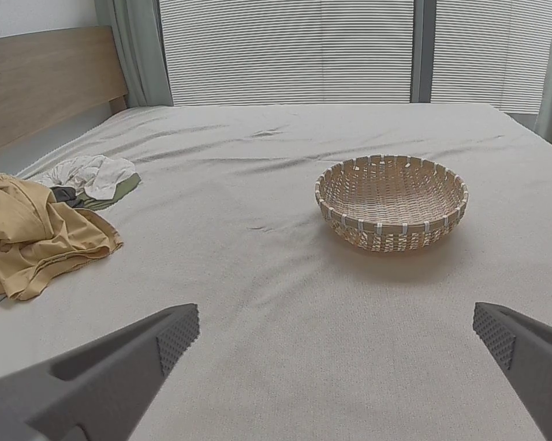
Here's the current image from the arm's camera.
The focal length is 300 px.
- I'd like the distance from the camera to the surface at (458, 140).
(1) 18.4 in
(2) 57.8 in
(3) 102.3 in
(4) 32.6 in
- (4)
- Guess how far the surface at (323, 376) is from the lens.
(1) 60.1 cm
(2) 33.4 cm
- (2)
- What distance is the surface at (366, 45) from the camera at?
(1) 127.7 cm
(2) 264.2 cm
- (1)
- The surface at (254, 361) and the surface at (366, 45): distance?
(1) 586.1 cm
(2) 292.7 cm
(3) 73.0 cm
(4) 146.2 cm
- (4)
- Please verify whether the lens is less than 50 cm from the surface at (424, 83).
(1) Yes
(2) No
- (2)
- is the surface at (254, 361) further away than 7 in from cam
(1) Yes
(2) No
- (1)
